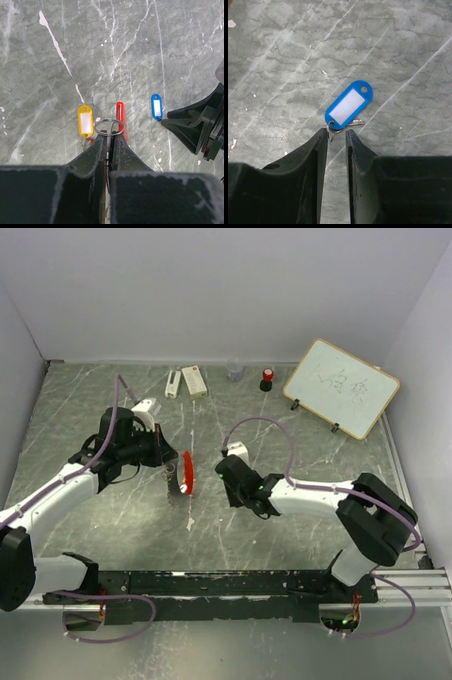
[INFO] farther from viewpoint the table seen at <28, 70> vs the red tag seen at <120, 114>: The table
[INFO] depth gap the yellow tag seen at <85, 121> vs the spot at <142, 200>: 246mm
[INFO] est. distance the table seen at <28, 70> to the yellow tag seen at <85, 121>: 105mm
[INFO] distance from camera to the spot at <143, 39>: 335mm
